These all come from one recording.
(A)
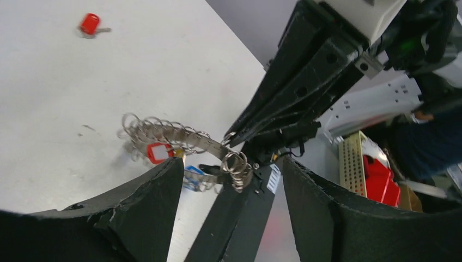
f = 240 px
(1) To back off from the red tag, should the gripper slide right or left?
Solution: Right
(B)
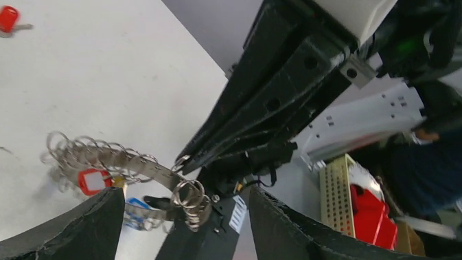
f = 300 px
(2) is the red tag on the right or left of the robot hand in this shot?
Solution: Left
